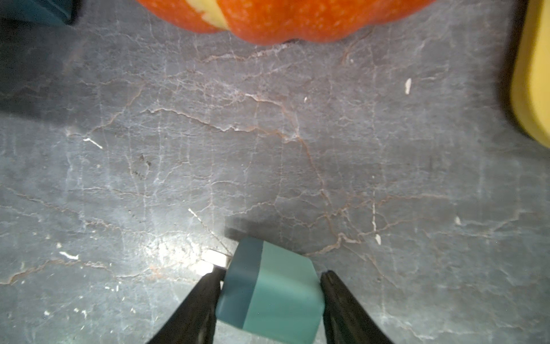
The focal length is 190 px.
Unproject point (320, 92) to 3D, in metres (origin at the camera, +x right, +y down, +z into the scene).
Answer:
(0.032, -0.046, 0.121)

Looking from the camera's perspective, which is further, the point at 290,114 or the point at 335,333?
the point at 290,114

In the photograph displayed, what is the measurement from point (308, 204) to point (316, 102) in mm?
60

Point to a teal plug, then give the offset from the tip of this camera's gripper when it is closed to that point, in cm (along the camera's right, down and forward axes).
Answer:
(277,294), offset (0.3, 0.0, -1.1)

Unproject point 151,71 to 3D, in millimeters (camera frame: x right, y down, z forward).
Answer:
(-78, -62, 127)

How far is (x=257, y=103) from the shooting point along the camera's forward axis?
4.85 inches

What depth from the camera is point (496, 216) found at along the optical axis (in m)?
0.116

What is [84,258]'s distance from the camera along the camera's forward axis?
131mm

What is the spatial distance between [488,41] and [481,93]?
0.029 m

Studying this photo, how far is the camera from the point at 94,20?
0.421 feet

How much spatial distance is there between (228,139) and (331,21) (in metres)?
0.081

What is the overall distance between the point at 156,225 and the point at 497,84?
0.227 meters

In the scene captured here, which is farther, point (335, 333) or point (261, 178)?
point (261, 178)

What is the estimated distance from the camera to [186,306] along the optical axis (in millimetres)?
70

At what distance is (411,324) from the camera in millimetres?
120

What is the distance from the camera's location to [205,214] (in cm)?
12.6

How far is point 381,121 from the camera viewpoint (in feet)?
0.390

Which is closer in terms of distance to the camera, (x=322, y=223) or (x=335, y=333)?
(x=335, y=333)
